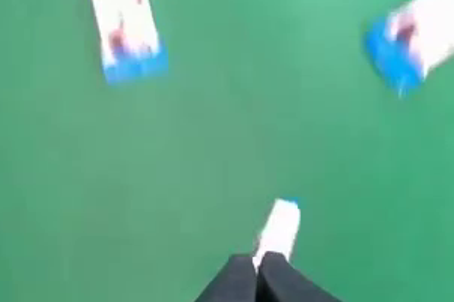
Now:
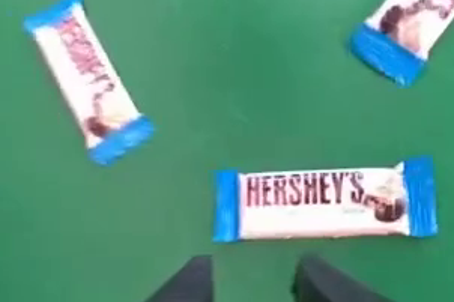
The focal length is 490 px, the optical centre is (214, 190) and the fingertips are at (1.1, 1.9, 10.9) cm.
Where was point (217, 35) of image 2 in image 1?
out of view
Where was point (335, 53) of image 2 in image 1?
[350, 43]
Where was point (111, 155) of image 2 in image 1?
[122, 75]
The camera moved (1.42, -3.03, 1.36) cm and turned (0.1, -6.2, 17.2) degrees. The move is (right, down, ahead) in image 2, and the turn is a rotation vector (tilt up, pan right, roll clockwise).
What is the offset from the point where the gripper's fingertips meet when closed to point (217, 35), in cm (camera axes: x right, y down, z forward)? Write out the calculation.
In image 1: out of view, so can't triangulate
Depth ≈ 24.2 cm
Right of the camera = (x − centre x) × depth ÷ focal length = (217 − 214) × 24.2 ÷ 490 = 0.1 cm
Down from the camera = (y − centre y) × depth ÷ focal length = (35 − 190) × 24.2 ÷ 490 = -7.7 cm
Offset = (right, down, depth) − fingertips = (0.1, -7.7, 24.2) − (1.1, 1.9, 10.9) = (-1.0, -9.6, 13.3) cm
Between the fingers? no
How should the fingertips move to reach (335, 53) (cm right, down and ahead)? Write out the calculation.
In image 1: (350, 43)
Lens distortion: small
Without the rotation = (350, 43) rotated by (-0.1, 6.2, -17.2) degrees = (356, -3)
Disparity in y = -3 − 53 = -56 px
Pixels from centre = -3 − 190 = -193 px
Depth = (focal length × move down − pixels from centre × move ahead) ÷ disparity = (490 × (-3.03) − (-193) × 1.36) ÷ (-56) = (-1484.7 − (-262.48)) ÷ (-56) = -1222.22 ÷ (-56) = 21.8 cm
Right of the camera = (x − centre x) × depth ÷ focal length = (335 − 214) × 21.8 ÷ 490 = 5.4 cm
Down from the camera = (y − centre y) × depth ÷ focal length = (53 − 190) × 21.8 ÷ 490 = -6.1 cm
Offset = (right, down, depth) − fingertips = (5.4, -6.1, 21.8) − (1.1, 1.9, 10.9) = (4.3, -8.0, 10.9) cm
Between the fingers? no
